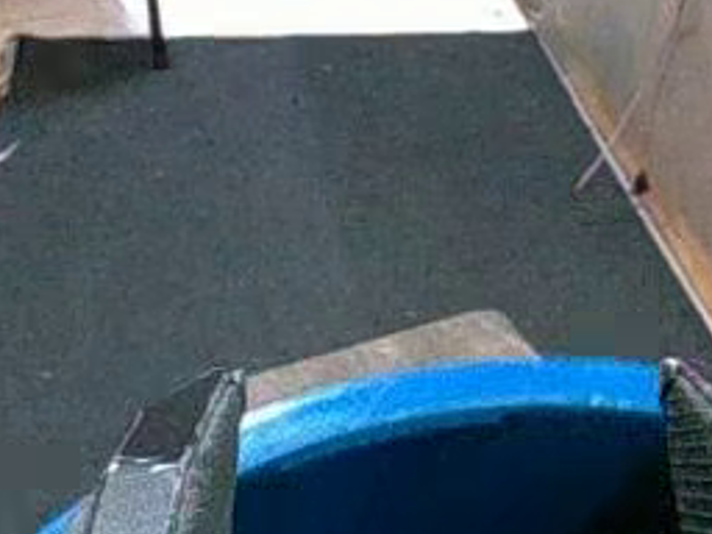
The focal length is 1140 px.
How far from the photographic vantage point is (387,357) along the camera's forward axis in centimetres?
119.5

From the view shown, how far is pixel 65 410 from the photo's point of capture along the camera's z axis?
110.2cm

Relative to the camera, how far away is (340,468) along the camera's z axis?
9.17 inches

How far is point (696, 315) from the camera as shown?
50.16 inches

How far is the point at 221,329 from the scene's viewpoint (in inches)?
47.45

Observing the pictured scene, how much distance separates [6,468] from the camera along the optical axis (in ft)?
3.421

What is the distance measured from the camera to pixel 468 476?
24.1cm
